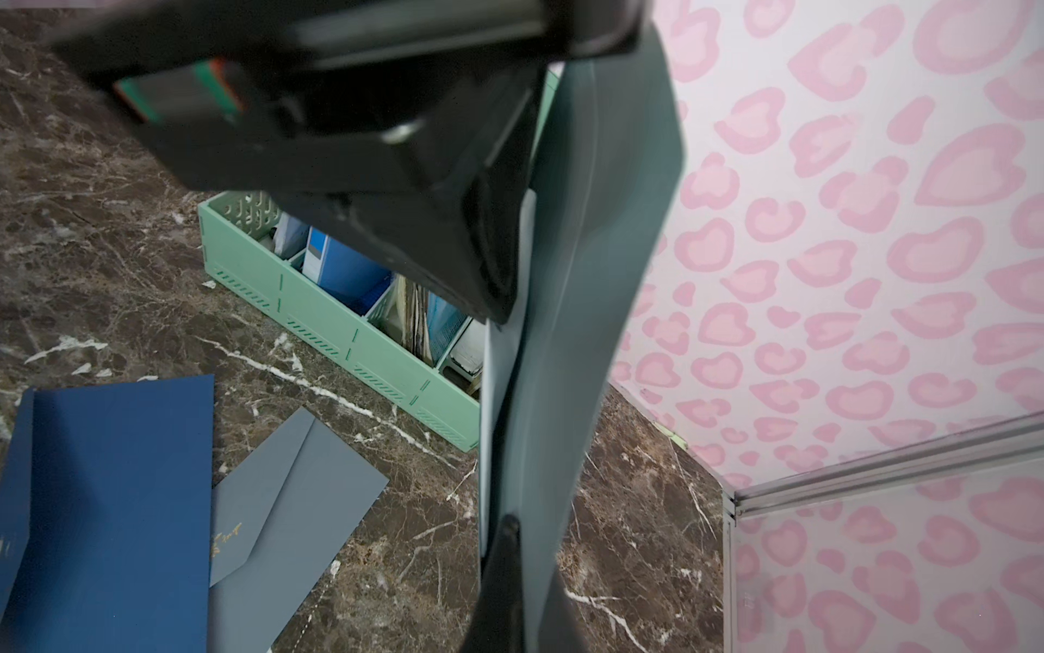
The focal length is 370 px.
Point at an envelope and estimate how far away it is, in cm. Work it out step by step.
Location: (295, 497)
Edges: (213, 499), (320, 576)
Span in the image = sqrt((320 - 213)^2 + (576 - 499)^2) = 132 px
Real span ≈ 10.4 cm
Depth = focal length * real span / span in the image = 370 * 10.4 / 132 = 29.2 cm
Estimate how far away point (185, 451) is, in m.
0.296
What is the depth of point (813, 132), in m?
0.390
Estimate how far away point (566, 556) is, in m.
0.429
